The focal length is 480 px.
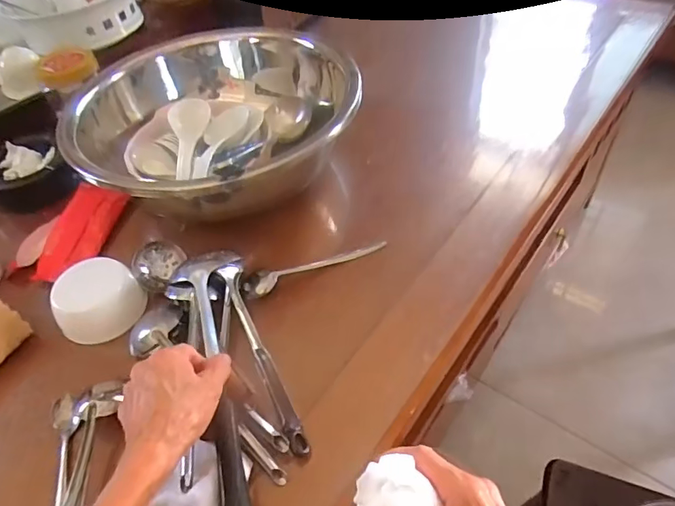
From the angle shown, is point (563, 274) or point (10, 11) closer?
point (10, 11)

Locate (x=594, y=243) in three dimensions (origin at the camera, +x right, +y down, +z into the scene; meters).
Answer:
(0.680, -0.025, 1.277)

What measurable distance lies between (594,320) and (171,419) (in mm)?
1083

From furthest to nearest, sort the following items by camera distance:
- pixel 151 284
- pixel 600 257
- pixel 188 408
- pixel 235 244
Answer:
pixel 600 257, pixel 235 244, pixel 151 284, pixel 188 408

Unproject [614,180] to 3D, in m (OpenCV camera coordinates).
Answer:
(0.825, -0.215, 1.440)

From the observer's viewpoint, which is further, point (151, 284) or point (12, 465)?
point (151, 284)

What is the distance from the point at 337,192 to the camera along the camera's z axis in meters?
0.734

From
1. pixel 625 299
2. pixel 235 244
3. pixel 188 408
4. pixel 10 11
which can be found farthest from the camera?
pixel 625 299

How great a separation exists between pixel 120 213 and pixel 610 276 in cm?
110.0

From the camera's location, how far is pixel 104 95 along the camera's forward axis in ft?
2.069

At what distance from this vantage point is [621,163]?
1491 mm

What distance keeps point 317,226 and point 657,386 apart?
2.669ft

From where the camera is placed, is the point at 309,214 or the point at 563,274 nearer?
the point at 309,214

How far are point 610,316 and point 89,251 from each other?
3.570 feet

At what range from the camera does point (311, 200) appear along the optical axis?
2.230 ft

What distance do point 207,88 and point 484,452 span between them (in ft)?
2.479

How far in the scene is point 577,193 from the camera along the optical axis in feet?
3.766

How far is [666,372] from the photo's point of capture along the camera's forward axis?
100.6 cm

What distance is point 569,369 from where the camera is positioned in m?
0.940

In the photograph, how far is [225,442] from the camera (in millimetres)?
401

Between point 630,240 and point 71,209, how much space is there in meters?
1.238

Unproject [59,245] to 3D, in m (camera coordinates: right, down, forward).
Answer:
(-0.346, -0.009, 0.601)

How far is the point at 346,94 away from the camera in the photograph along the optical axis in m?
0.613
